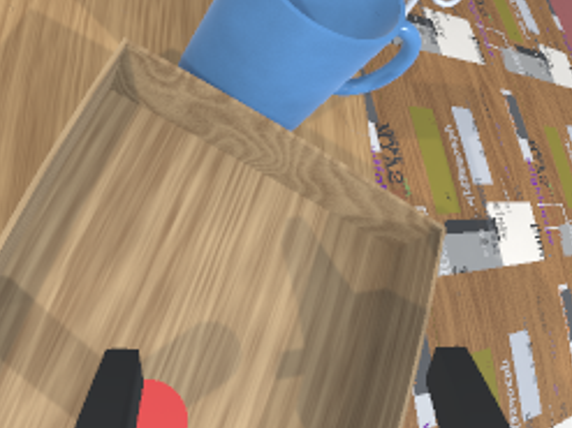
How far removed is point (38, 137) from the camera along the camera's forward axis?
240mm

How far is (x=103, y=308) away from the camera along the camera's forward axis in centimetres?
22.8

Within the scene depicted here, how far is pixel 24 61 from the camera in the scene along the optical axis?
0.247m

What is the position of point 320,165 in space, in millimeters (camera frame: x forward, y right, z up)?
(267, 17, 24)

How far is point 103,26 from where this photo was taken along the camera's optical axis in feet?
0.903

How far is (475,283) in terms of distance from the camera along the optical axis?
348mm

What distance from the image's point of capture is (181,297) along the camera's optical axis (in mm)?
247

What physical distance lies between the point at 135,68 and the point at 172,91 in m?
0.021

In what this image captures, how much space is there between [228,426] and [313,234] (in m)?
0.112

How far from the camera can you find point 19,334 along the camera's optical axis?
20.7cm

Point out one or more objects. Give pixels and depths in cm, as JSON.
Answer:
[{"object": "tray", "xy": [214, 313], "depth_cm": 25.3}, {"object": "mug", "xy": [286, 45], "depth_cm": 21.3}, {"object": "cylinder", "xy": [158, 422], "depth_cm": 17.4}]

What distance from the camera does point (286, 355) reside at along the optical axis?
0.864 feet

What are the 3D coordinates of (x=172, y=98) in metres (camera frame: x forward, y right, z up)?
(0.255, -0.055, 0.057)
